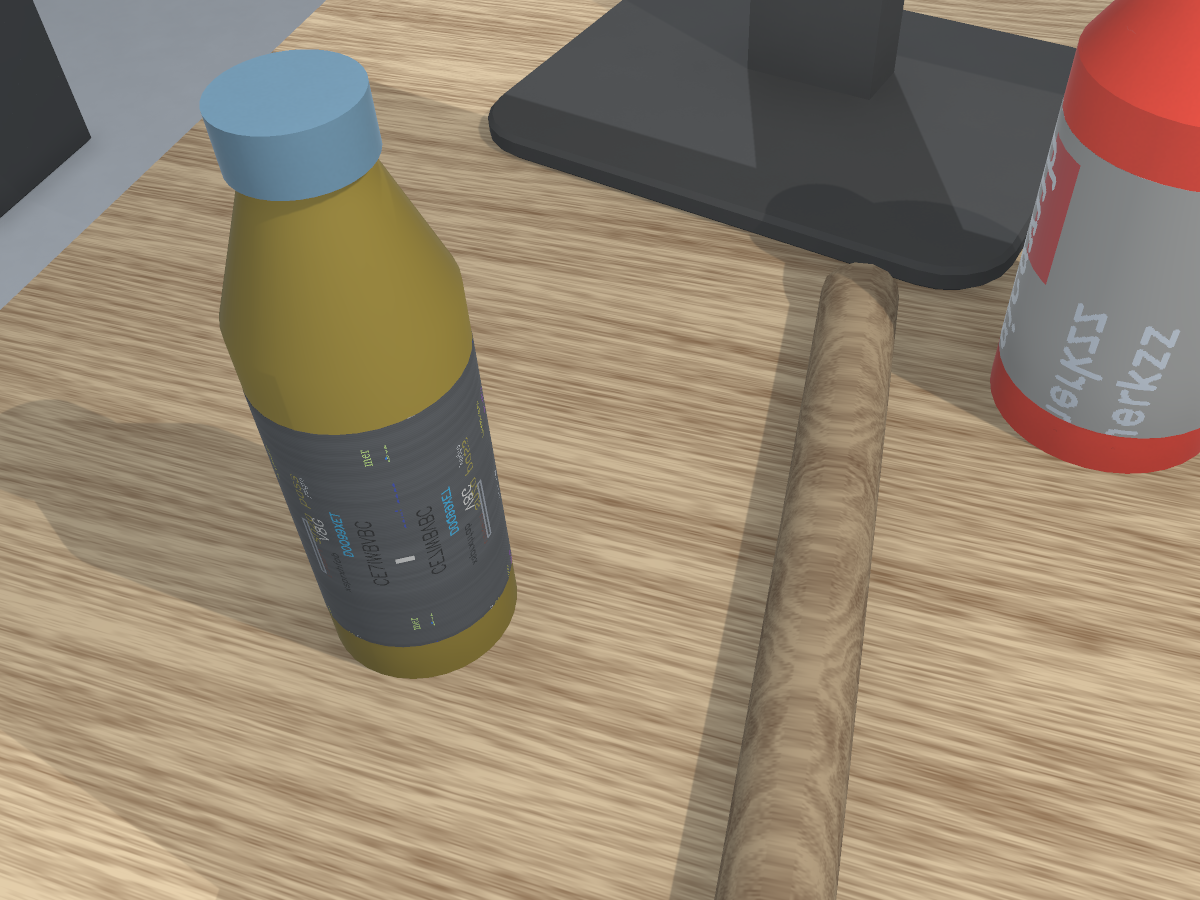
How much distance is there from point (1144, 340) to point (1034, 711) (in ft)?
0.330

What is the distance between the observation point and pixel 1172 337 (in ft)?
0.975

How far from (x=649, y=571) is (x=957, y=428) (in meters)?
0.108

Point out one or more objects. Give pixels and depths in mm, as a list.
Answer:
- bottle (359, 367): 222 mm

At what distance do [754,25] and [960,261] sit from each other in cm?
14.8

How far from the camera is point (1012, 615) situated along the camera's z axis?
304 millimetres

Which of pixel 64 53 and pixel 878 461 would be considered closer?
pixel 878 461

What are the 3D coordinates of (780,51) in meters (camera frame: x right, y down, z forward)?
(0.074, -0.163, 0.471)

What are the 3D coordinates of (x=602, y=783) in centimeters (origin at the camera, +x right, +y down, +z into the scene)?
(0.1, 8.0, 27.8)

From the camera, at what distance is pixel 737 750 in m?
0.282

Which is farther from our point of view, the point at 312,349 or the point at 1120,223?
the point at 1120,223

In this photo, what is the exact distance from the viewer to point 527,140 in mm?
457

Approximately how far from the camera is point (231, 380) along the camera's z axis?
384mm

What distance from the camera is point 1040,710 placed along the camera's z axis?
28.5 cm

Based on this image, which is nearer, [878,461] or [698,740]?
[698,740]

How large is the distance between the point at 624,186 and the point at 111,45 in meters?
1.789

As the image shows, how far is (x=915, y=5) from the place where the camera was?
0.536 meters

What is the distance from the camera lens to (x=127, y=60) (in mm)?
1883
